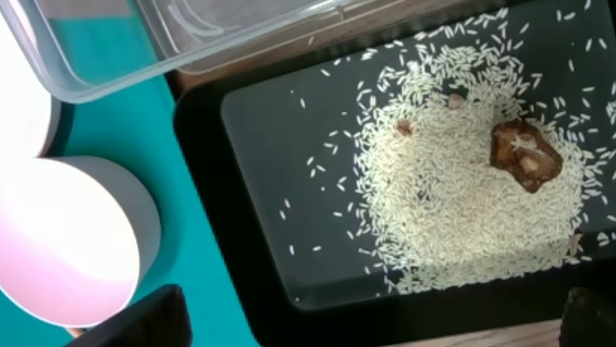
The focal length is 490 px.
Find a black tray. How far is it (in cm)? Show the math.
Pixel: (248, 132)
Edges: (403, 24), (495, 326)
Span in the image = sqrt((495 - 403)^2 + (326 - 24)^2) = 316 px
Actual span: about 19.3 cm
Distance = focal length * actual span / span in the image = 490 * 19.3 / 316 = 29.9 cm
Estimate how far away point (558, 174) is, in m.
0.294
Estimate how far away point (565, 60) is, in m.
0.280
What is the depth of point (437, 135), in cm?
30.1
